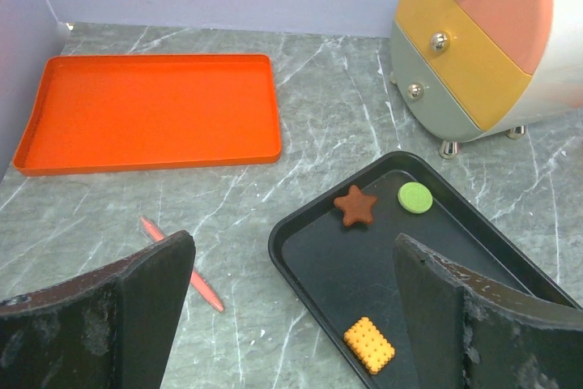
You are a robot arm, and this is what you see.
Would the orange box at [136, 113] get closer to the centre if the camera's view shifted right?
no

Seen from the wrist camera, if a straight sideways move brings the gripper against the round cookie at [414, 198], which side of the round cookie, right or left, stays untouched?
right

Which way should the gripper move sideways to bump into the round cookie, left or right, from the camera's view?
right

